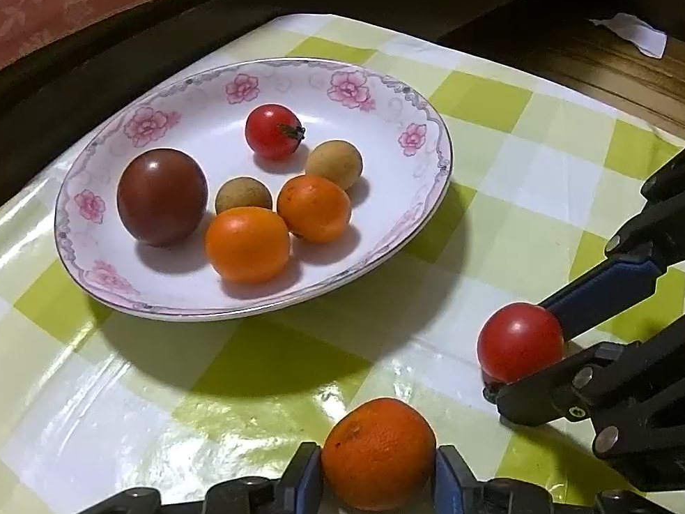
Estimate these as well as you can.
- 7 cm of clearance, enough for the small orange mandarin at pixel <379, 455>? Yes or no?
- Yes
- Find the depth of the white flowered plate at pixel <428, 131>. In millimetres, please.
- 222 mm
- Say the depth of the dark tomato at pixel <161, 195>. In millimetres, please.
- 191 mm
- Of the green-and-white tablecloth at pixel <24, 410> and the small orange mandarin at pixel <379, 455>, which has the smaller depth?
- The small orange mandarin
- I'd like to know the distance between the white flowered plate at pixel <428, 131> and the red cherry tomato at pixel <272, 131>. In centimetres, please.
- 7.4 cm
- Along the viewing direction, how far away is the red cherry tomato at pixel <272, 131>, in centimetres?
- 23.2 cm
